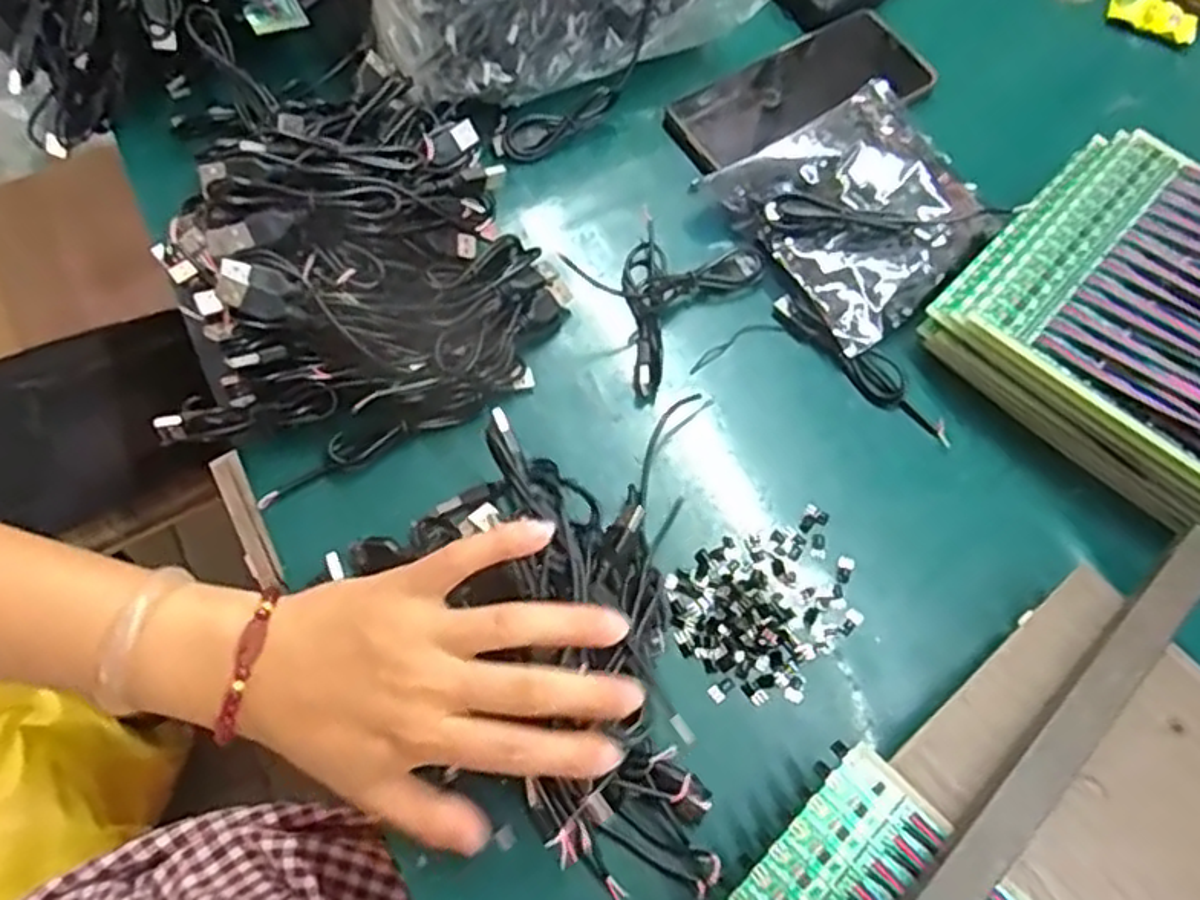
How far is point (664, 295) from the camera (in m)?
0.48
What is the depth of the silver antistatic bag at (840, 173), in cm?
50.0
